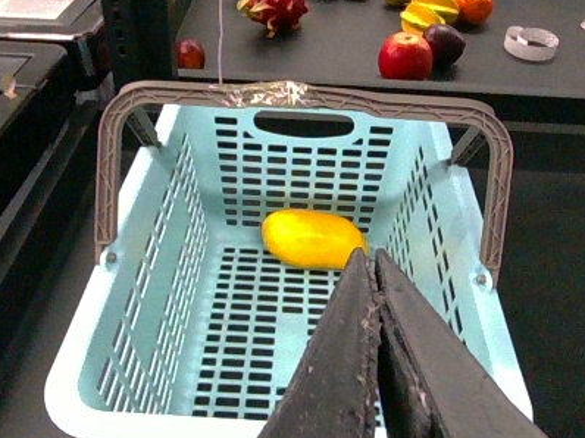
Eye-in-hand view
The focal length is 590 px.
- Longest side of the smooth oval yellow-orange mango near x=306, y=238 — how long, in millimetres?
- About 115 mm.
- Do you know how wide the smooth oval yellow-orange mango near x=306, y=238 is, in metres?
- That'd be about 0.065 m.
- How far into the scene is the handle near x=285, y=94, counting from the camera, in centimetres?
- Roughly 40.1 cm.
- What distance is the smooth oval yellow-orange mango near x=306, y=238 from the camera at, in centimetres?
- 65.9 cm.
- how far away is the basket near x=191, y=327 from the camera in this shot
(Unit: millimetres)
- Somewhere near 605 mm.
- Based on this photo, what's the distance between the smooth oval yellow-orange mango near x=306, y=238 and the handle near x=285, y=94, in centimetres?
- Straight line: 29.2 cm.
